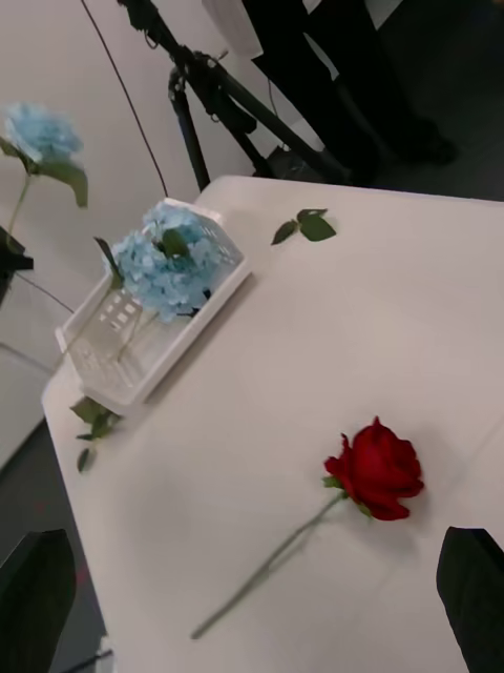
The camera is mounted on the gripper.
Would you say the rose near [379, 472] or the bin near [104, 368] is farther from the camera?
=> the bin
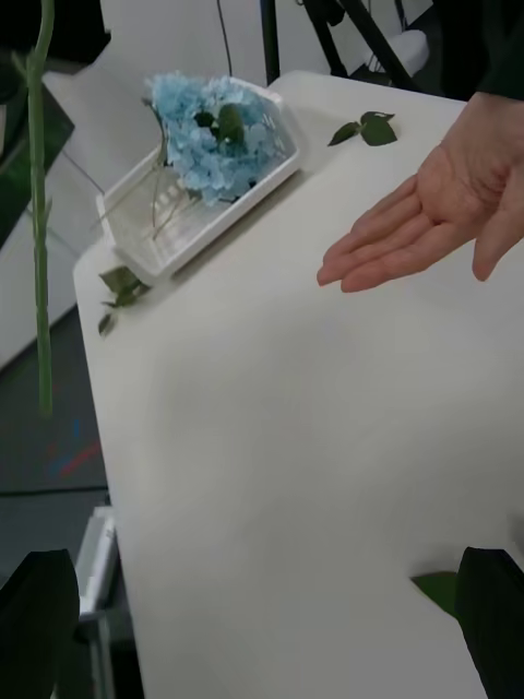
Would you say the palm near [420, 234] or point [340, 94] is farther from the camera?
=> point [340, 94]
